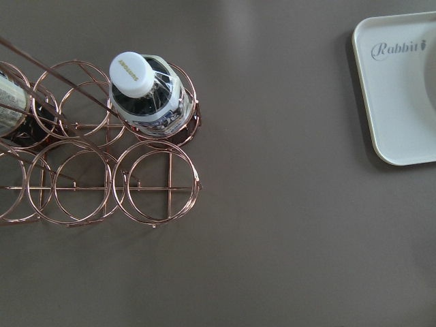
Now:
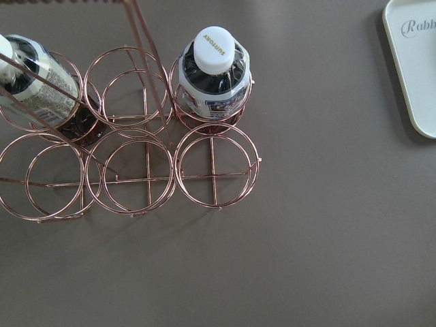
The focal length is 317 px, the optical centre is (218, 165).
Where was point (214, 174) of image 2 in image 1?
[169, 186]
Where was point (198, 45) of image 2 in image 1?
[113, 69]
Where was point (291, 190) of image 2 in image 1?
[245, 207]
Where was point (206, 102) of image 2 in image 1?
[135, 122]
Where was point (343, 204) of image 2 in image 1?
[296, 225]
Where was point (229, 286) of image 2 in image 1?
[175, 299]
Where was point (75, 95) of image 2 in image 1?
[23, 106]
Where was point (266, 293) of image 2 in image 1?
[211, 309]
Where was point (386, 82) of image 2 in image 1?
[351, 104]
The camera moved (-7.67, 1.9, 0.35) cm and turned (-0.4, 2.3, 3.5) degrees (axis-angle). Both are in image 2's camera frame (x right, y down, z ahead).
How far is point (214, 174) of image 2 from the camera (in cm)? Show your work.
In image 1: (169, 186)
Lens distortion: small
Without the rotation = (169, 186) rotated by (0.4, -2.3, -3.5) degrees = (157, 187)
Disparity in x = 157 − 214 = -57 px
Pixels from centre = 157 − 218 = -61 px
Depth = (focal length × move right − pixels from centre × move ahead) / disparity = (317 × (-7.67) − (-61) × 0.35) / (-57) = (-2431.39 − (-21.35)) / (-57) = -2410.04 / (-57) = 42.3 cm
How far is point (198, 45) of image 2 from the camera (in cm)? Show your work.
In image 1: (113, 69)
Lens distortion: small
Without the rotation = (113, 69) rotated by (0.4, -2.3, -3.5) degrees = (93, 72)
Disparity in x = 93 − 198 = -105 px
Pixels from centre = 93 − 218 = -125 px
Depth = (focal length × move right − pixels from centre × move ahead) / disparity = (317 × (-7.67) − (-125) × 0.35) / (-105) = (-2431.39 − (-43.75)) / (-105) = -2387.64 / (-105) = 22.7 cm
